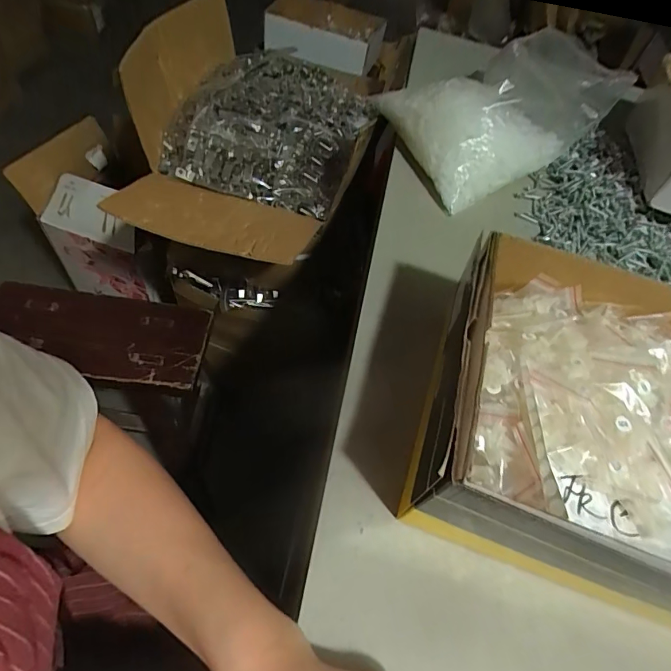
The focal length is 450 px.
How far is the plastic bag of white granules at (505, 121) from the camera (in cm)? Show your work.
Opposite edges: (432, 184), (635, 74)
Actual size ≈ 29.3 cm
Size in pixels = √((635 − 432)² + (184 − 74)²) = 231 px
Distance = focal length × actual size / size in pixels = 450 × 29.3 / 231 = 57.1 cm
